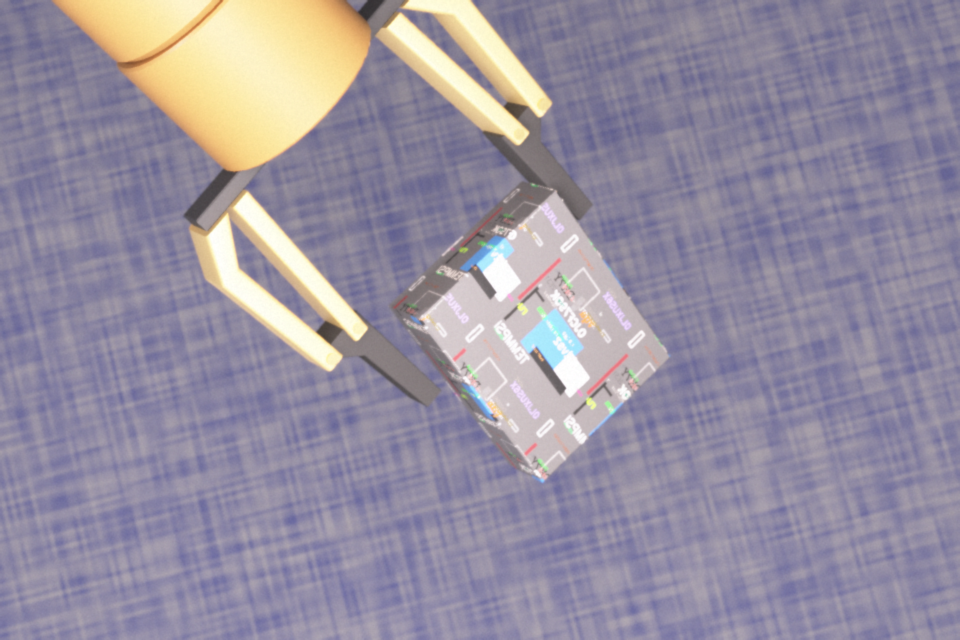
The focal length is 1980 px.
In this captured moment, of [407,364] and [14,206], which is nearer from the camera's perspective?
[407,364]

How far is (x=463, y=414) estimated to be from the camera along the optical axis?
3.543ft

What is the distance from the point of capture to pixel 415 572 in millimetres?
1068

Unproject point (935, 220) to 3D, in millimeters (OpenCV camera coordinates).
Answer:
(252, -55, 1095)

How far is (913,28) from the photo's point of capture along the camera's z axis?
1.11 meters

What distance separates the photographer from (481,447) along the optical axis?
1.08 m

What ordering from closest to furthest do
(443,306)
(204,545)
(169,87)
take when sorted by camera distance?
1. (169,87)
2. (443,306)
3. (204,545)

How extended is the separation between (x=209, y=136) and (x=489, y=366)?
14.5 cm

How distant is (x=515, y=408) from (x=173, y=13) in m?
0.21

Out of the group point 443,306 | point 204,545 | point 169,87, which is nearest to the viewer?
point 169,87

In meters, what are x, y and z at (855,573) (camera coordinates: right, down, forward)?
(0.203, 0.137, 1.069)

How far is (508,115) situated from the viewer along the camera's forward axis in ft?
2.45

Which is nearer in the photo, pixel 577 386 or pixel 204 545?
pixel 577 386

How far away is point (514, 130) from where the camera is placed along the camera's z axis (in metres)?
0.75

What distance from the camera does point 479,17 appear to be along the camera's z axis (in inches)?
28.86

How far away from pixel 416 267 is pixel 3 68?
25.7 centimetres

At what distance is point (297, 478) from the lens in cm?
107.5

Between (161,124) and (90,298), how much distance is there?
0.10 metres

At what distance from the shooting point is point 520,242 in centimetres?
75.5

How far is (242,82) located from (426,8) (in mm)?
87

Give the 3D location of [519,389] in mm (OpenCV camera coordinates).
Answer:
(15, 27, 767)

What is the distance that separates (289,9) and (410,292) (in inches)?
5.39
